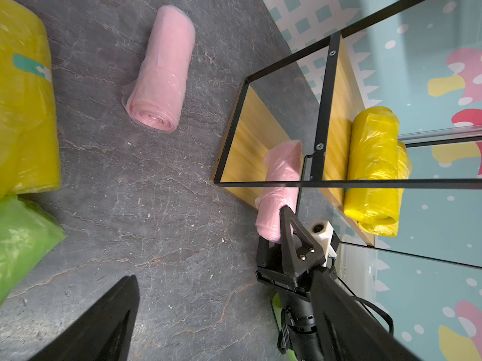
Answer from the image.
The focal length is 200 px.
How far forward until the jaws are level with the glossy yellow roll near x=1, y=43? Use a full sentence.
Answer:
The approach depth from the fingertips to the glossy yellow roll near x=1, y=43 is about 4.1 inches.
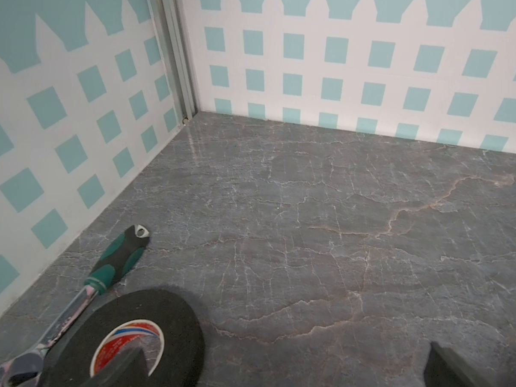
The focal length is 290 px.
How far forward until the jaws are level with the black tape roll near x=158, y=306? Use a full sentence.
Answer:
The approach depth from the fingertips to the black tape roll near x=158, y=306 is about 3.5 inches.
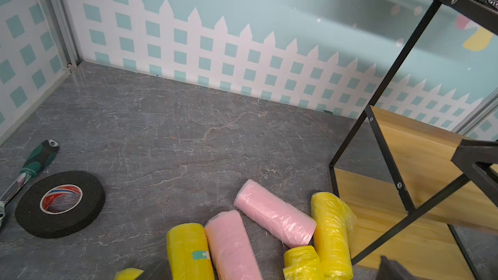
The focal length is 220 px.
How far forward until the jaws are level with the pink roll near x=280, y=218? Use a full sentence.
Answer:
The approach depth from the fingertips to the pink roll near x=280, y=218 is about 8.1 inches.
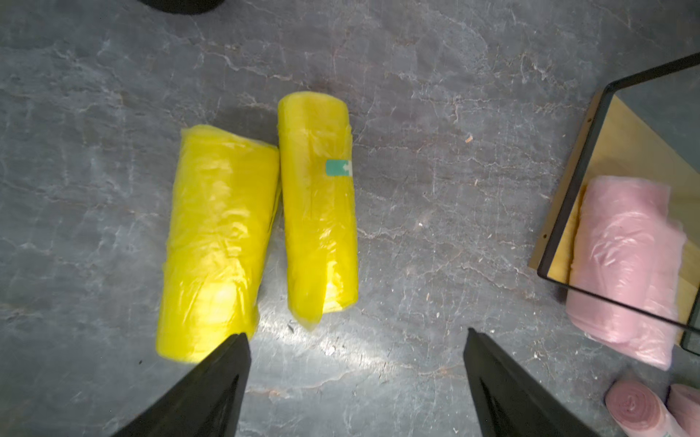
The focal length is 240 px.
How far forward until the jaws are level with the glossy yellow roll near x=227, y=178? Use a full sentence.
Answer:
The approach depth from the fingertips to the glossy yellow roll near x=227, y=178 is about 2.9 inches.
